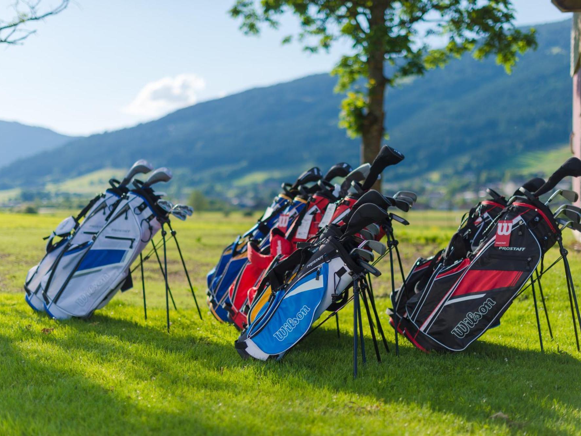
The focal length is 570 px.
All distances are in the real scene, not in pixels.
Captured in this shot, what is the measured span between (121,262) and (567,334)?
4.74 m

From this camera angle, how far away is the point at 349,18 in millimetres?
13726

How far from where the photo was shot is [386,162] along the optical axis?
4.84 meters

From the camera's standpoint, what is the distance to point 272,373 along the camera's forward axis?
4.10 meters

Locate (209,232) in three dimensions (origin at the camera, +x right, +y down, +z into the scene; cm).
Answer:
(-317, 55, 2211)

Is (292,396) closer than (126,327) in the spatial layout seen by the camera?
Yes

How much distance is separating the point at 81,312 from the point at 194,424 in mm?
3355

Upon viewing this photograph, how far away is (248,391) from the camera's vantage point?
3.77 metres

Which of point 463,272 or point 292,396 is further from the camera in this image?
point 463,272

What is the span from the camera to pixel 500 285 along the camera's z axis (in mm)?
4574

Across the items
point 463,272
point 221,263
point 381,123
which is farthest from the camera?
point 381,123

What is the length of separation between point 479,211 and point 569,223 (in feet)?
3.04

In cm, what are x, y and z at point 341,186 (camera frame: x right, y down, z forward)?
(53, -32, 587)

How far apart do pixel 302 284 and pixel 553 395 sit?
1940mm

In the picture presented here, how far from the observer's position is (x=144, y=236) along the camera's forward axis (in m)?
6.21

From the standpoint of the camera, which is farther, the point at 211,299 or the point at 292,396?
the point at 211,299

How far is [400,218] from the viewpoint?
459cm

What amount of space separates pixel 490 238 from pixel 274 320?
1901 millimetres

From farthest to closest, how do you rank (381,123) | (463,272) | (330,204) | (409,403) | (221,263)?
1. (381,123)
2. (221,263)
3. (330,204)
4. (463,272)
5. (409,403)

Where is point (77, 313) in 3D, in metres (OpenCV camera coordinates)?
(-2.27, 1.01, 6.08)

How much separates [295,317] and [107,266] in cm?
269

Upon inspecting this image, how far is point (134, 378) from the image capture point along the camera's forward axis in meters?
4.05

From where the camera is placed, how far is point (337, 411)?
346 cm
